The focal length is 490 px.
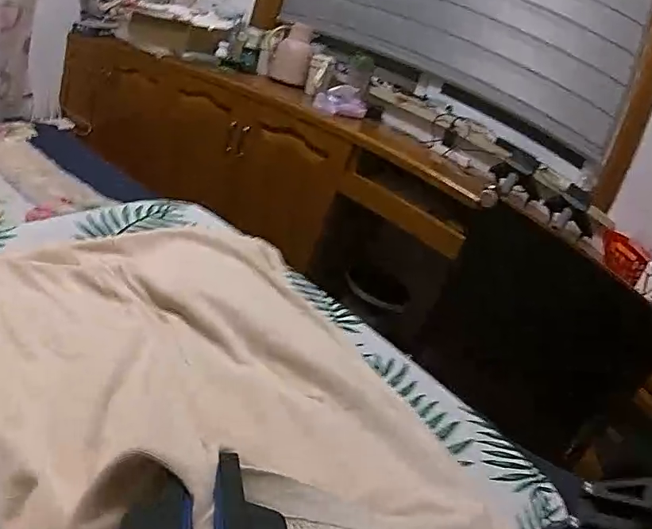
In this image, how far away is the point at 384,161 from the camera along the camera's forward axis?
56.37 inches

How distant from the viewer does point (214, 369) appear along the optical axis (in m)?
0.26

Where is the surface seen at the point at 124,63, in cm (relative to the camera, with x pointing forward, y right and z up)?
(171.8, -73.4, 82.8)

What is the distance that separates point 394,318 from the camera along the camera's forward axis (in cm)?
167.8

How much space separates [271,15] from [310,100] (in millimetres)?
608

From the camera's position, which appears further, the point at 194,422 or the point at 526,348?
the point at 526,348

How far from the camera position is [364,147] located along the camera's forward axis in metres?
1.35

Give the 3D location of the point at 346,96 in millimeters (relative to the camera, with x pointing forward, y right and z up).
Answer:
(1505, 86, 532)

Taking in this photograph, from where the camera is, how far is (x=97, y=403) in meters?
0.21

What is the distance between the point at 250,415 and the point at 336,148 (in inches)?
48.30

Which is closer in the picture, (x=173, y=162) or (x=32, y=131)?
(x=32, y=131)

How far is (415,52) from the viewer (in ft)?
5.42

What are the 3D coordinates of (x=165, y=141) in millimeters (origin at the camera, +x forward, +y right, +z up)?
(1697, -560, 464)

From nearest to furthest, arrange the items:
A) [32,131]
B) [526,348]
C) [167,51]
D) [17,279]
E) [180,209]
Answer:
[17,279]
[180,209]
[526,348]
[32,131]
[167,51]

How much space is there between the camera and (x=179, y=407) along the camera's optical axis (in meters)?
0.23

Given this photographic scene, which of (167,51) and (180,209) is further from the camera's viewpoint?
(167,51)

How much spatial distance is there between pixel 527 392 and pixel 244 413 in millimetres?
824

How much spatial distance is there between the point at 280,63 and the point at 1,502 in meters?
1.79

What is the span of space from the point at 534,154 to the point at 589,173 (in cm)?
19.8

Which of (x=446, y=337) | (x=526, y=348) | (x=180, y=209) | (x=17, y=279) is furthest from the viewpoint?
(x=446, y=337)

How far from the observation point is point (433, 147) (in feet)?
5.17

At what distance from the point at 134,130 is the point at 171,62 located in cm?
32.4

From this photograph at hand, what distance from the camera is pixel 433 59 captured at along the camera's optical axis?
1.63 meters
